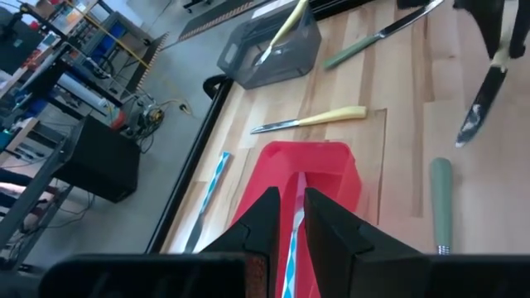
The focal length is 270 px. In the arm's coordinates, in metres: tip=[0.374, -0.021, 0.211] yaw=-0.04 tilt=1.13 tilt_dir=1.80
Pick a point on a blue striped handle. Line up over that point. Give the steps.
Blue striped handle: pixel (291, 247)
Spot straight below the gripper: below the picture
Offset right in the picture: about -0.081 m
Offset up in the picture: about 0.052 m
Picture right, in the arm's axes = (cos(yaw), sin(yaw)) = (cos(-0.04), sin(-0.04)) = (0.999, -0.040)
Picture up, in the arm's axes = (-sin(yaw), cos(yaw)) = (0.040, 0.999)
Move = offset right * picture right + offset up * picture up = -0.081 * (0.999, -0.040) + 0.052 * (0.040, 0.999) = (-0.079, 0.055) m
Target = tip + move = (0.374, -0.021) + (-0.079, 0.055) = (0.295, 0.034) m
Length of the move = sqrt((-0.079)^2 + 0.055^2) = 0.096 m
Lined up before the move (within 0.02 m)? 0.096 >= 0.02, so no
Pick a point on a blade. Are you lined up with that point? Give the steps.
Blade: pixel (475, 116)
Spot straight below the gripper: below the picture
Offset right in the picture: about 0.135 m
Offset up in the picture: about 0.158 m
Picture right, in the arm's axes = (cos(yaw), sin(yaw)) = (cos(-0.04), sin(-0.04)) = (0.999, -0.040)
Picture up, in the arm's axes = (-sin(yaw), cos(yaw)) = (0.040, 0.999)
Move = offset right * picture right + offset up * picture up = 0.135 * (0.999, -0.040) + 0.158 * (0.040, 0.999) = (0.141, 0.152) m
Target = tip + move = (0.374, -0.021) + (0.141, 0.152) = (0.515, 0.131) m
Length of the move = sqrt(0.141^2 + 0.152^2) = 0.207 m
Lined up (within 0.02 m)? 0.207 >= 0.02, so no
